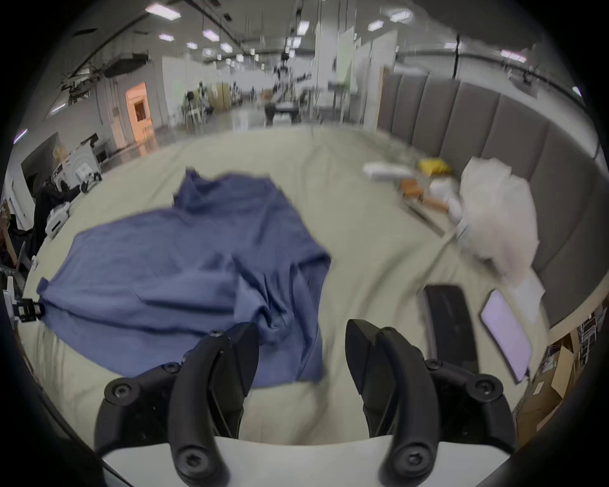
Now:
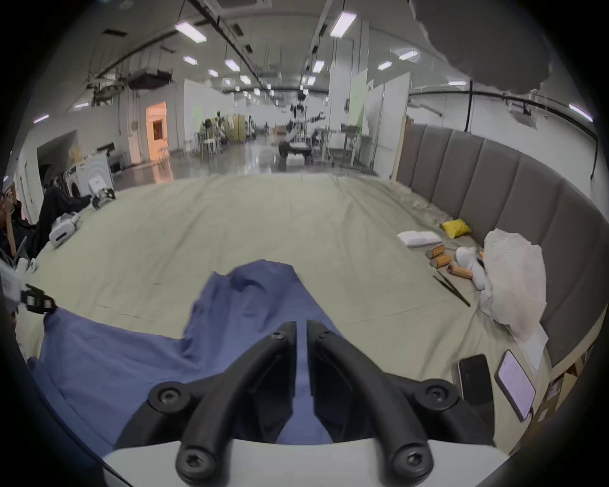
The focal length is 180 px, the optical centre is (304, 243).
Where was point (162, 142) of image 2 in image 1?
[146, 122]
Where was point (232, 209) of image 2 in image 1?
[203, 162]
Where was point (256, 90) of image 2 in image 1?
[239, 57]
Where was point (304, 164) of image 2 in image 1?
[291, 123]
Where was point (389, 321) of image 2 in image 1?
[337, 239]
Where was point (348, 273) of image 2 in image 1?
[299, 198]
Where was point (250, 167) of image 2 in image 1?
[237, 132]
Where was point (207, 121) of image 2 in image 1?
[190, 93]
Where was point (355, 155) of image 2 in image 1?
[344, 112]
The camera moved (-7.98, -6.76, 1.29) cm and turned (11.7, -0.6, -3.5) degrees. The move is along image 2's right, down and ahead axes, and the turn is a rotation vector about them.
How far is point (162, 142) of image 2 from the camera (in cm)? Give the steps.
Match in image 1: (146, 122)
Lens distortion: too large to triangulate
Depth by eye ~ 459.8 cm
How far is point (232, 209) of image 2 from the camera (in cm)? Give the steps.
Match in image 1: (203, 162)
Lens distortion: too large to triangulate
Depth by eye ~ 48.9 cm
